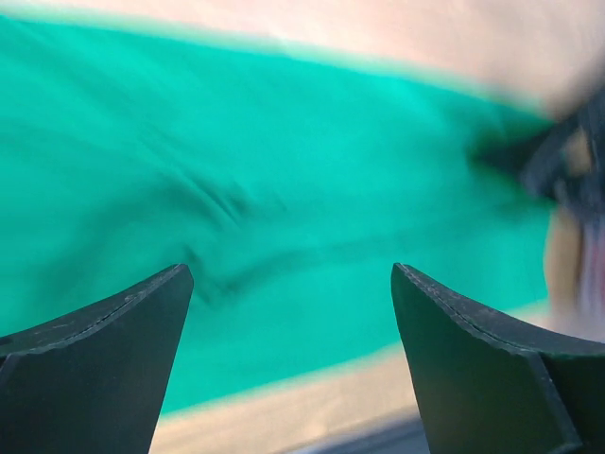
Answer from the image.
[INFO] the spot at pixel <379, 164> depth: 30.9 cm
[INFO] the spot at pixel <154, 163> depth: 23.0 cm
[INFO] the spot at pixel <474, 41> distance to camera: 34.1 cm
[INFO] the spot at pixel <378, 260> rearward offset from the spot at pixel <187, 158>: 8.3 cm
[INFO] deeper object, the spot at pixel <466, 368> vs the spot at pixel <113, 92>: the spot at pixel <113, 92>
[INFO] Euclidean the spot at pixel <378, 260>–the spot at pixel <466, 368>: 23.7 cm
